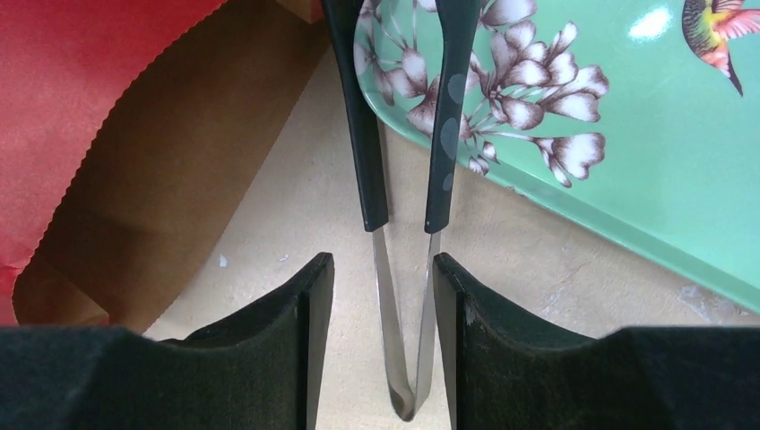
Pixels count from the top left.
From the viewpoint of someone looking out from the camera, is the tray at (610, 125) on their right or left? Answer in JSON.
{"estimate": "right"}
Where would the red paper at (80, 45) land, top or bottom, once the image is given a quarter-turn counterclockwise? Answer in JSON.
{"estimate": "bottom"}
